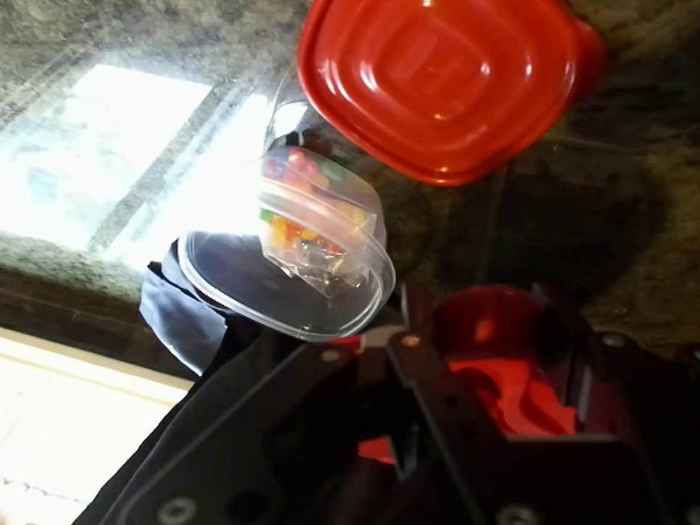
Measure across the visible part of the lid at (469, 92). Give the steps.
Real size: about 16.9 cm
Edges: (305, 92), (572, 92)
Apparent size = 572 - 305 = 267 px
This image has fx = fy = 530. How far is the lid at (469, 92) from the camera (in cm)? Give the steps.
Distance = focal length * real size / apparent size = 530 * 16.9 / 267 = 33.5 cm
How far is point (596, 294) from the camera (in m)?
0.456
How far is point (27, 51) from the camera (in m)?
0.426
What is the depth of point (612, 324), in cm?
47.9
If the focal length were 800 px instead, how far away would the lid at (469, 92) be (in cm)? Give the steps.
Distance = focal length * real size / apparent size = 800 * 16.9 / 267 = 50.6 cm
